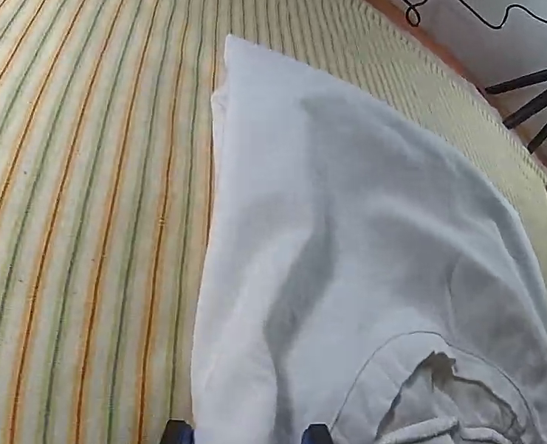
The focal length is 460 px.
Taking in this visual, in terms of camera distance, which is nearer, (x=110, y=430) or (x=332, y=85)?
(x=110, y=430)

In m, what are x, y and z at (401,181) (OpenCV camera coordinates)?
(0.060, -0.020, 0.206)

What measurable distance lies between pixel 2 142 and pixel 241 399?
0.356 feet

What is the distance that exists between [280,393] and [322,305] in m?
0.037

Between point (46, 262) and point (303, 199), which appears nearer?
point (46, 262)

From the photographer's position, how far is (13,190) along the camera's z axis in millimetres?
119

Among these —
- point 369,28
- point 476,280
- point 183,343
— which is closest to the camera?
point 183,343

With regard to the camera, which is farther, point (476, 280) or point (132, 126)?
point (476, 280)

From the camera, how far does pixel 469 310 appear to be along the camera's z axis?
0.196 meters

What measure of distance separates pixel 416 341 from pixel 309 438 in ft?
0.240

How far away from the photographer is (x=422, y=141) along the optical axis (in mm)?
221

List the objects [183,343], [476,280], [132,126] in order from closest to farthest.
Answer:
[183,343]
[132,126]
[476,280]

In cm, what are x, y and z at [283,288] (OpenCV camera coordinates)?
(0.3, 2.0, 13.9)

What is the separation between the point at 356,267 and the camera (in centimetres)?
16.7

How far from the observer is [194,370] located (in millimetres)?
124

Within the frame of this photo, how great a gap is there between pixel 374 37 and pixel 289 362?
325 millimetres

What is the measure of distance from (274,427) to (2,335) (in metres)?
0.078

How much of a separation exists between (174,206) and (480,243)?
0.156m

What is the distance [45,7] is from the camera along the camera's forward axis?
0.165m

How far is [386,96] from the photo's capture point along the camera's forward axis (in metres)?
0.308

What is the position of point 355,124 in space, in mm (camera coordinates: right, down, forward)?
(37, -45, 200)

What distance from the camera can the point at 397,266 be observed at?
7.11 inches

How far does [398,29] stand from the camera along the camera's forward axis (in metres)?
0.431
